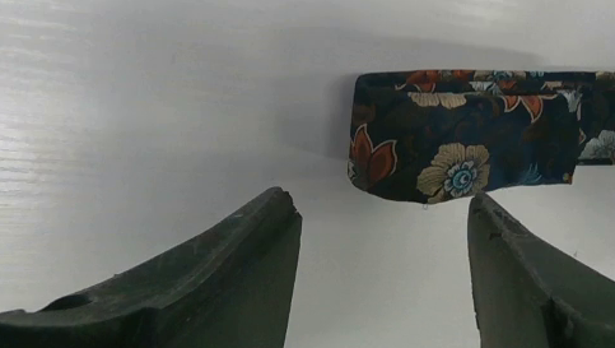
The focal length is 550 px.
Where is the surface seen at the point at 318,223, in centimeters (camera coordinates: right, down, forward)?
(0.5, 1.8, 20.3)

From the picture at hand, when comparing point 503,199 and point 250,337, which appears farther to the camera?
point 503,199

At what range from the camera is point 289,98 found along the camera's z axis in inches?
7.33

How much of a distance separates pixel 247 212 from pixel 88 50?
3.03 inches

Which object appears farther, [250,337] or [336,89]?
[336,89]

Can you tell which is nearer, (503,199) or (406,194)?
(406,194)

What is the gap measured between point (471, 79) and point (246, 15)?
0.269 ft

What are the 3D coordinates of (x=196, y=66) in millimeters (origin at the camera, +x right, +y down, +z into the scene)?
(-33, -33, 176)

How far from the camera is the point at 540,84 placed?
0.19 m

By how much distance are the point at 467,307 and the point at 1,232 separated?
0.560ft

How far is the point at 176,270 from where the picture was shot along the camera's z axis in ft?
0.31

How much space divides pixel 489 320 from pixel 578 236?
164 millimetres

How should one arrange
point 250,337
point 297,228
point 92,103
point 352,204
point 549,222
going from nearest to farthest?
point 250,337
point 297,228
point 92,103
point 352,204
point 549,222

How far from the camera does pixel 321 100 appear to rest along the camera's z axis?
189 millimetres

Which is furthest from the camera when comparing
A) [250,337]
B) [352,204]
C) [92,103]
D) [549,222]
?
[549,222]

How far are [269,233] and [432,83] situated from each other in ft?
0.32

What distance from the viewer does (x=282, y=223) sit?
0.419 feet

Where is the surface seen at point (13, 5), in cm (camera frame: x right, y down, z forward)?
(-7.8, -4.6, 16.0)

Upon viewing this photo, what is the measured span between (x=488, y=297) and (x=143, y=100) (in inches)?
4.71

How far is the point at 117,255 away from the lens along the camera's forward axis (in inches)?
7.40

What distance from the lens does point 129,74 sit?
0.565ft

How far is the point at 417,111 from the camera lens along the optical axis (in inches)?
6.11

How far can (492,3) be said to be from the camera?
194mm
